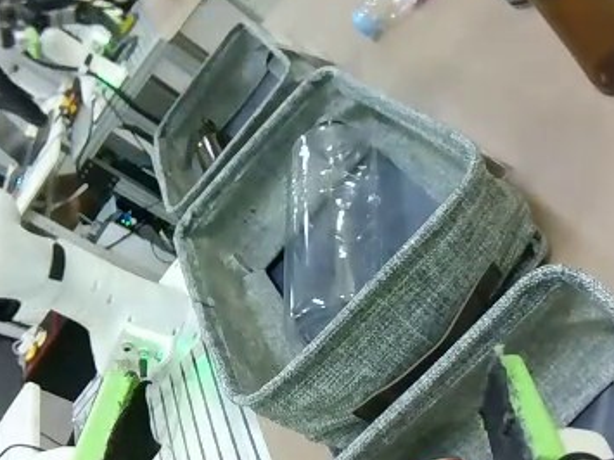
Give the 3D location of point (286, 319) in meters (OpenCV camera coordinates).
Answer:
(-0.018, 0.079, 0.554)

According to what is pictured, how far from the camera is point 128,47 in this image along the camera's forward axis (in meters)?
2.55

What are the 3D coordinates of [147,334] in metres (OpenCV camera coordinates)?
(-0.257, 0.170, 0.985)

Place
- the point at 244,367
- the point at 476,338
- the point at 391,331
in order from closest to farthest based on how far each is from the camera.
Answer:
the point at 476,338 → the point at 391,331 → the point at 244,367

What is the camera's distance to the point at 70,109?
8.762 ft

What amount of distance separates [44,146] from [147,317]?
5.997 ft

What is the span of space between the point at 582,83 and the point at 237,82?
571 millimetres

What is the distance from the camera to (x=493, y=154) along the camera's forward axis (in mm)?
483

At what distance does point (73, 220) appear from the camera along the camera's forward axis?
2808mm

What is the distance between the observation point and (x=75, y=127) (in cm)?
250.5

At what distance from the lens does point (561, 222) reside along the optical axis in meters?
0.40

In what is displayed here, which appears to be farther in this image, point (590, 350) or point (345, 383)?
point (345, 383)

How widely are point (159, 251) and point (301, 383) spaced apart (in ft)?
7.68

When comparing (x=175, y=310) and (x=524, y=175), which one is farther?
(x=175, y=310)

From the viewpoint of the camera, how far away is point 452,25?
60.7 centimetres

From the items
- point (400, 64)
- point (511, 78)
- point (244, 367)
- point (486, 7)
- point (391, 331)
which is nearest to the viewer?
point (391, 331)

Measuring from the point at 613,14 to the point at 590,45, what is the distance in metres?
0.03

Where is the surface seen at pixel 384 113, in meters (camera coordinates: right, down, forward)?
(0.063, -0.094, 0.498)

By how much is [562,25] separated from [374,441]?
0.28m

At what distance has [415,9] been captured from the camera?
2.229 ft

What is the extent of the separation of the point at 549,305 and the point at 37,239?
2.713ft

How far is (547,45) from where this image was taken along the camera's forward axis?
0.49m

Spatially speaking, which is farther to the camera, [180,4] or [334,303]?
[180,4]
